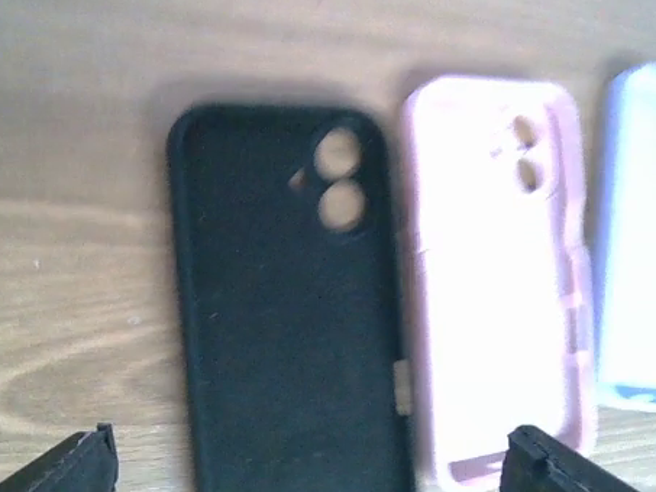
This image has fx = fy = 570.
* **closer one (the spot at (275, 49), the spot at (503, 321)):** The spot at (275, 49)
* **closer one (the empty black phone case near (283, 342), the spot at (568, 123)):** The empty black phone case near (283, 342)
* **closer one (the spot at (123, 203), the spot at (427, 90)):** The spot at (123, 203)
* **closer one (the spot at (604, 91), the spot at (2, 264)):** The spot at (2, 264)
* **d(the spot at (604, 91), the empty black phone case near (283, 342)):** 7.4 inches
